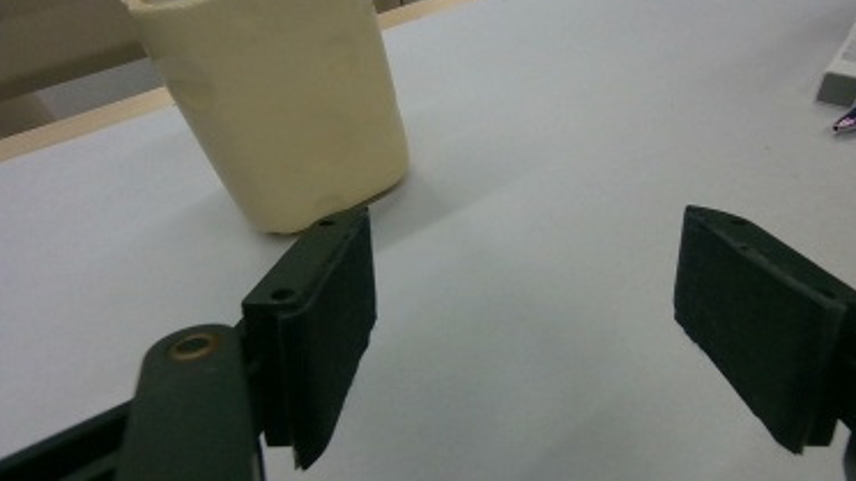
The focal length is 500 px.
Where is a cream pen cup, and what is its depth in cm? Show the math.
Position in the image: (263, 47)
Edges: (180, 109), (384, 44)
Apparent size = sqrt((384 - 180)**2 + (109 - 44)**2) = 214 px
Actual size ~ 8.1 cm
Distance = focal length * actual size / apparent size = 500 * 8.1 / 214 = 18.9 cm
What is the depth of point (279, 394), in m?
0.07
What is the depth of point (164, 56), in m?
0.17
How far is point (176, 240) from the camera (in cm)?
24.3
